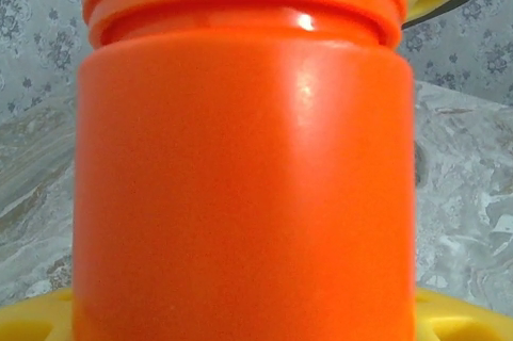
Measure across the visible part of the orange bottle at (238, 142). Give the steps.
Actual size ≈ 4.6 cm
Edge pixels: (77, 142), (412, 142)
Size in pixels = 412 - 77 = 335 px
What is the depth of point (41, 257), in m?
0.327
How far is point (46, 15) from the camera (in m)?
0.488
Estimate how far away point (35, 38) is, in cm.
48.6
